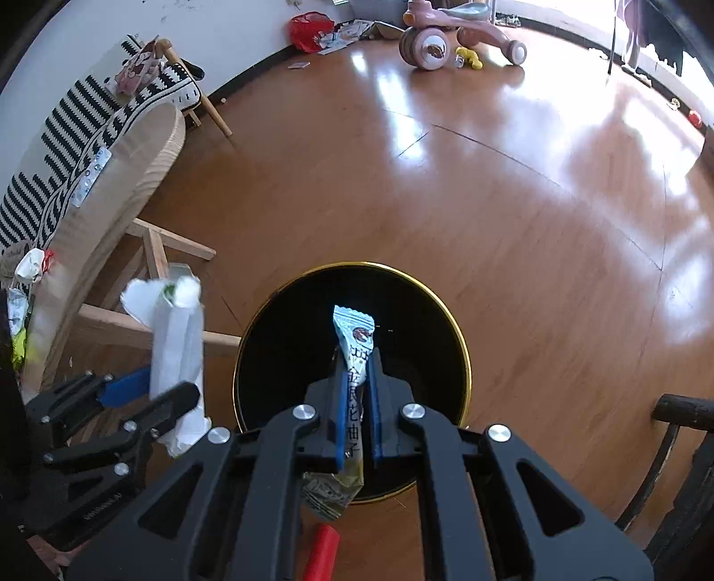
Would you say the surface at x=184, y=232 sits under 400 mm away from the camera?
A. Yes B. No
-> B
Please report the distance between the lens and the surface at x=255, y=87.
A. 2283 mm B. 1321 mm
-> B
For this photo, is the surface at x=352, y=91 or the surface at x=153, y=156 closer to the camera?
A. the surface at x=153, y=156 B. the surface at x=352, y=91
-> A
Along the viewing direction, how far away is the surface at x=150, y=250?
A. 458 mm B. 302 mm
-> A
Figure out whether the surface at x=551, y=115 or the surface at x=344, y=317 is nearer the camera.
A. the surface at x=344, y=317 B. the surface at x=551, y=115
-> A
